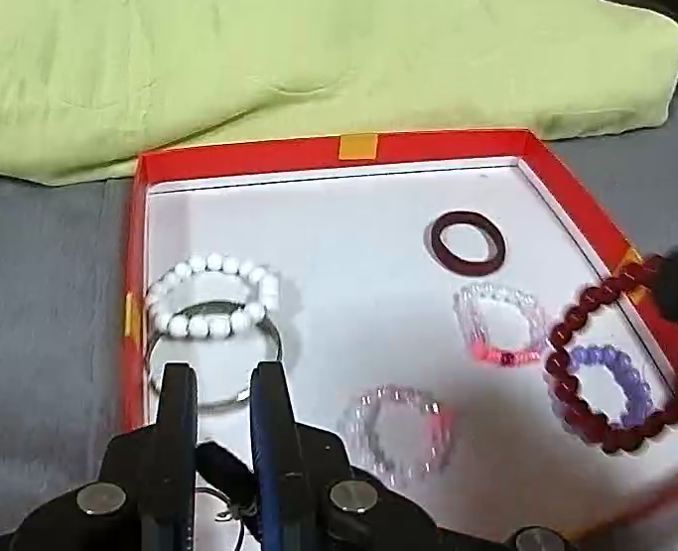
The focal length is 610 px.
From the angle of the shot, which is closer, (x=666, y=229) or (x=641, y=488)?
(x=641, y=488)

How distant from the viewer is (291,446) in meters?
0.095

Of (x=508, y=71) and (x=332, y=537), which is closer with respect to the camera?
(x=332, y=537)

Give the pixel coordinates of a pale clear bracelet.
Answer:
[397, 430]

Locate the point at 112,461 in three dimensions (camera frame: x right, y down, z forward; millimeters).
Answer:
(-36, 31, 91)

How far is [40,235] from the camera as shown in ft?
1.076

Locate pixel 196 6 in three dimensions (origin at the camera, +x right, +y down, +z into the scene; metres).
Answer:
(-0.098, -0.194, 0.399)

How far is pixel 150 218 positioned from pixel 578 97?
340mm

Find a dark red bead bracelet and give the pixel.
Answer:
[611,367]

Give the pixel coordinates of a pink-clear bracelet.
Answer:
[500,328]

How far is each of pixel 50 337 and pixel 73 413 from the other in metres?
0.050

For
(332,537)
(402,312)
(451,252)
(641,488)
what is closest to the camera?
(332,537)

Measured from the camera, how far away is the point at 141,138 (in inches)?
14.30

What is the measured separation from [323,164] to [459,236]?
3.87 inches

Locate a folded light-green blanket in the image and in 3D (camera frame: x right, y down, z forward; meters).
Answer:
(114, 38), at (-0.148, -0.161, 0.369)

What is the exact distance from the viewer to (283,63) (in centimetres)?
39.7

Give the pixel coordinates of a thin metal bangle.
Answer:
(214,396)

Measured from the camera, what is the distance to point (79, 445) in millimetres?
235

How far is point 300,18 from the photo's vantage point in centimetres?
41.5

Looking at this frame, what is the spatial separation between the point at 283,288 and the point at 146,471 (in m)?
0.226

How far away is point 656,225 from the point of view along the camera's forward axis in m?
0.407

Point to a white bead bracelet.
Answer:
(211, 307)

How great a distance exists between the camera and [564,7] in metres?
0.476
